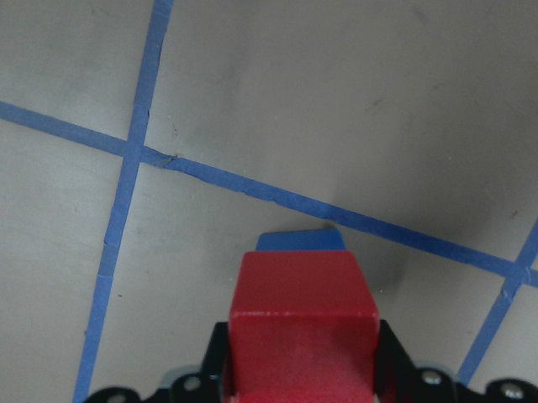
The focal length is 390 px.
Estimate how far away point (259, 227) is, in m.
0.233
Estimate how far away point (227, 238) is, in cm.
23.7
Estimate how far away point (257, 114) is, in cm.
21.7
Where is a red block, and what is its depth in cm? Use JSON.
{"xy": [303, 311], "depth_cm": 13.0}
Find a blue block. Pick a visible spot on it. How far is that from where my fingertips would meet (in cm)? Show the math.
Where the fingertips would meet: at (299, 343), depth ~ 16.0 cm
Blue block: at (302, 240), depth ~ 21.8 cm
Forward = object depth - fingertip depth = 21.8 - 16.0 = 5.8 cm
Right of the fingertips ~ 0.6 cm
Down from the fingertips ~ -3.7 cm
Total distance = sqrt(forward**2 + right**2 + down**2) = sqrt(5.8**2 + 0.6**2 + (-3.7)**2) = 6.9 cm
